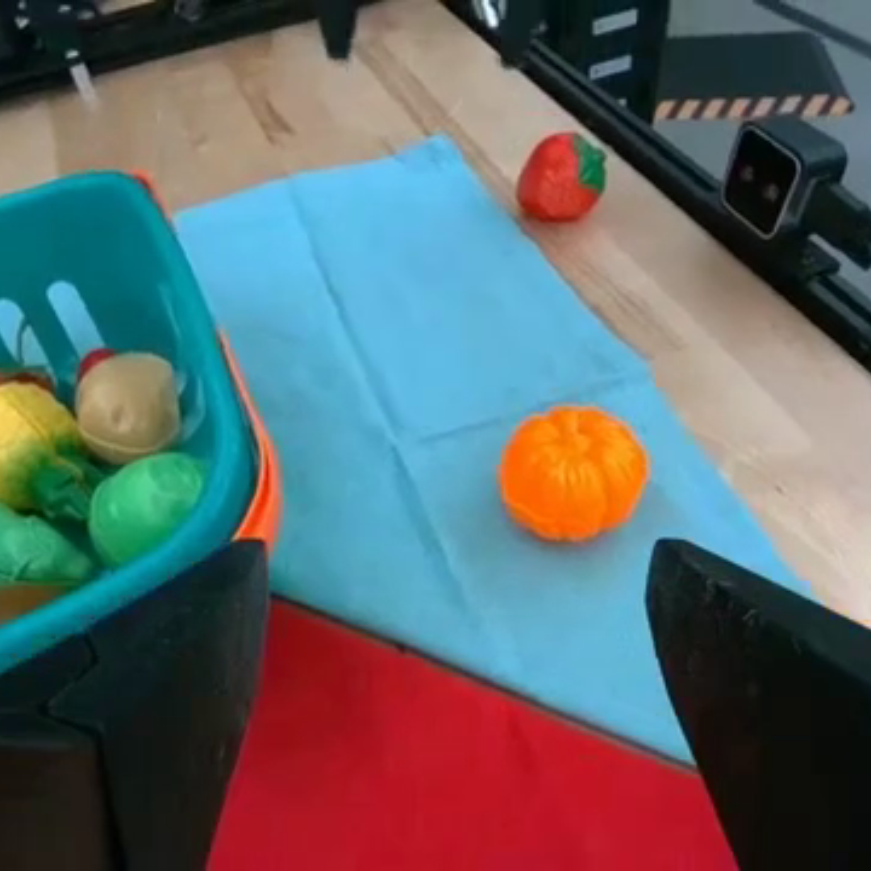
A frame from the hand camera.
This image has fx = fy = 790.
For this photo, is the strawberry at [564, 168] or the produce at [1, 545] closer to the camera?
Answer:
produce
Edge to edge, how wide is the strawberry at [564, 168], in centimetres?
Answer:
4.3
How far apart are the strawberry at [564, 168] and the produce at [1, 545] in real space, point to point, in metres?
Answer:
0.318
